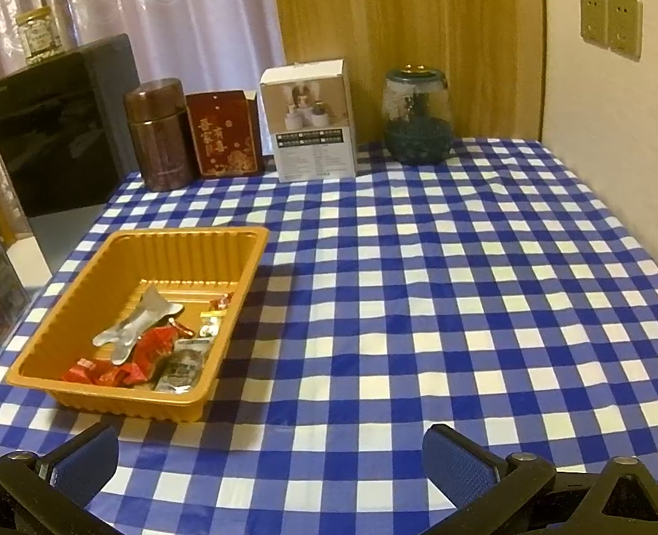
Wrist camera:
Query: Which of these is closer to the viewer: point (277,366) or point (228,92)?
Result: Point (277,366).
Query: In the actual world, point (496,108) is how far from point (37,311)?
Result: Roughly 89.1 cm.
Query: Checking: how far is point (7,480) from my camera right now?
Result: Roughly 6.3 cm.
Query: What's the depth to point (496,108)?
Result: Roughly 87.1 cm.
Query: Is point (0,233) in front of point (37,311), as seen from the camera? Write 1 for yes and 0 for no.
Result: 0
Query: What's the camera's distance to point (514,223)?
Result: Roughly 64.1 cm.
